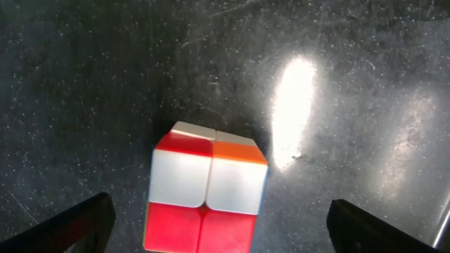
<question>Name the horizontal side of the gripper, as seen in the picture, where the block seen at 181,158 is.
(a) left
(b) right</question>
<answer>a</answer>
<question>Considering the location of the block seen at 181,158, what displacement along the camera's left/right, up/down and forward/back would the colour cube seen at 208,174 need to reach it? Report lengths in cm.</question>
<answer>Left by 1.2cm, then up by 0.8cm, then back by 0.2cm.</answer>
